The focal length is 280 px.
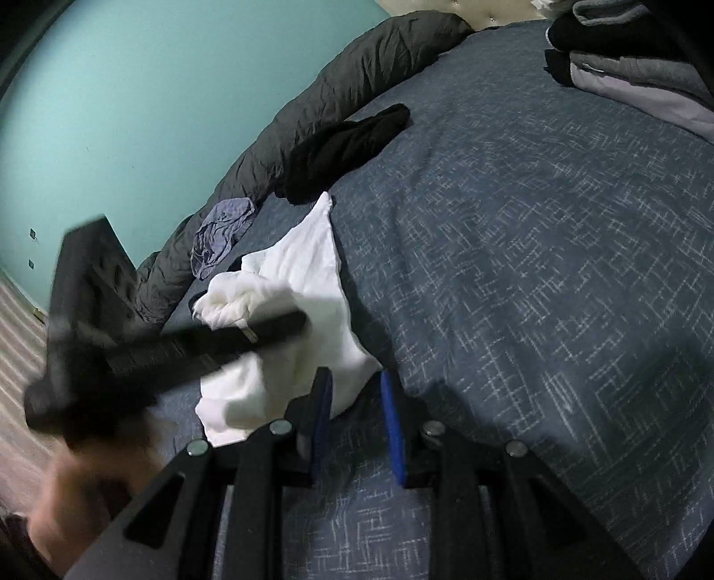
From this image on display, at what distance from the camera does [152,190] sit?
119.0 centimetres

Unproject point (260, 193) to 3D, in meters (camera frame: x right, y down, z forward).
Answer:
(-0.384, -0.442, 0.981)

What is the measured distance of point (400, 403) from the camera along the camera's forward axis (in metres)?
0.091

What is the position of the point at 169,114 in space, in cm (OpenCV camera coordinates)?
(-99.9, -101.5, 93.0)

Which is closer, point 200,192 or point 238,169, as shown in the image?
point 238,169

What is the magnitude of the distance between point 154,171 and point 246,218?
94.6 centimetres

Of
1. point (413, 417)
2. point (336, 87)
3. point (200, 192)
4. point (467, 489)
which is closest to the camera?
point (467, 489)

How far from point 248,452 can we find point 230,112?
5.023 feet

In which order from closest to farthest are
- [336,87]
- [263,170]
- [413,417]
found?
[413,417], [336,87], [263,170]

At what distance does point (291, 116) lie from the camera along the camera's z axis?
843mm

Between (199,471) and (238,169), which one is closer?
(199,471)

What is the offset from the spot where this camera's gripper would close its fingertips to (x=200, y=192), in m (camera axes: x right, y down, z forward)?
(-0.895, -0.676, 1.156)

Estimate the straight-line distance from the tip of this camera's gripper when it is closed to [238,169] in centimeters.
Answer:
116.9

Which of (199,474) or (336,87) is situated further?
(336,87)

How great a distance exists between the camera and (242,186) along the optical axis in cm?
96.8

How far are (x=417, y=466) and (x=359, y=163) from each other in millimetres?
427

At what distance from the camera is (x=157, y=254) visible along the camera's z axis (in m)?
1.250

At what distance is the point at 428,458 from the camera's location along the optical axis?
67 mm

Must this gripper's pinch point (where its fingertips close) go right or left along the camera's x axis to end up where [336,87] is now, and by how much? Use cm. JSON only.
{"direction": "left", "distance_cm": 7.6}

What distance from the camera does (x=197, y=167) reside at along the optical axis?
3.891 feet

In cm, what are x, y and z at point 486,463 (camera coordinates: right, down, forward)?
(3.6, 4.4, 6.1)

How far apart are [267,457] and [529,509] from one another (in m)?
0.069

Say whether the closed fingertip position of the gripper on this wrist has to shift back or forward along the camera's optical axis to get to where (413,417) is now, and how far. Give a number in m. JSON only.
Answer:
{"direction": "back", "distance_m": 0.046}

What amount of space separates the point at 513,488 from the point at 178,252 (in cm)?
136.4

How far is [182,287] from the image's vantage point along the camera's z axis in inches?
44.10

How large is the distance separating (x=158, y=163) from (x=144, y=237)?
0.520 m

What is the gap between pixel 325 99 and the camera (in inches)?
30.99
